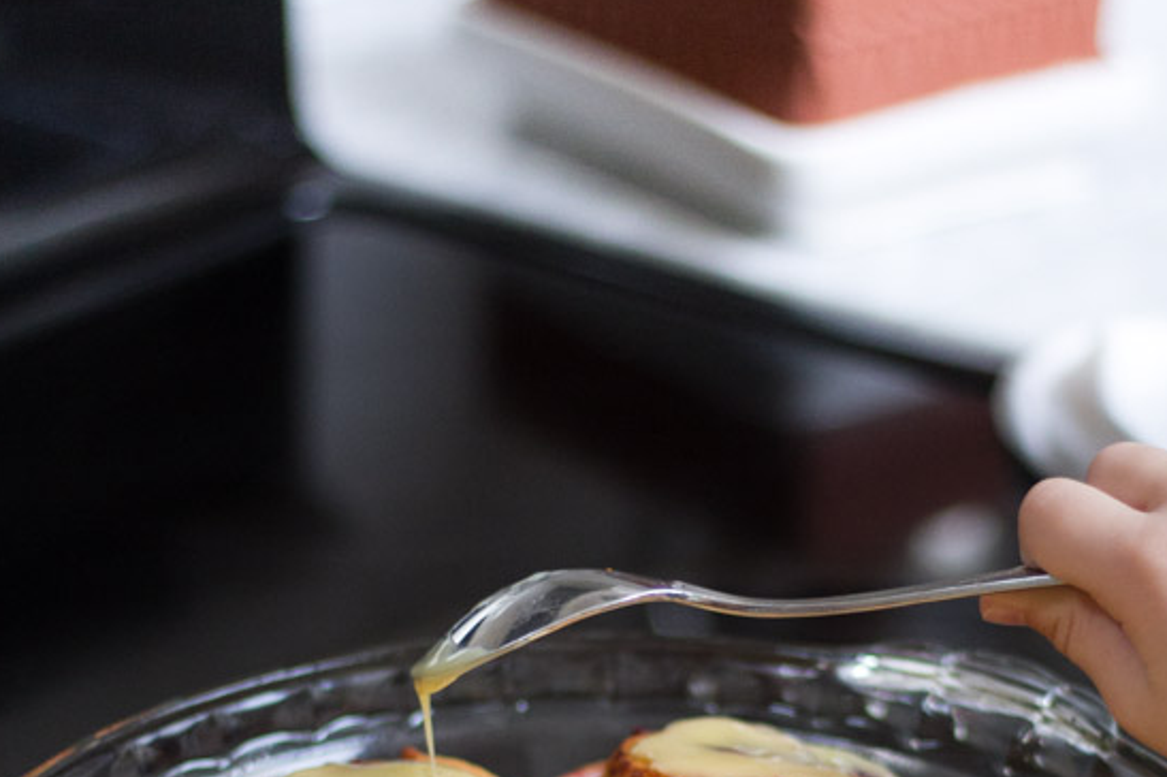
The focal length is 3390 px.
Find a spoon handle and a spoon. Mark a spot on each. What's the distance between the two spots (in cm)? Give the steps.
Spoon handle: pixel (860, 600), depth ~ 70.0 cm
Spoon: pixel (617, 592), depth ~ 70.4 cm
Difference in the image plane ~ 5.0 cm
Depth difference = 70.4 - 70.0 = 0.4 cm
Distance = sqrt(difference in the image plane**2 + depth difference**2) = sqrt(5.0**2 + 0.4**2) = 5.0 cm
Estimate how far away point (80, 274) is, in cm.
103.5
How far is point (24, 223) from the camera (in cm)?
100.4
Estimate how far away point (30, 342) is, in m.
1.003
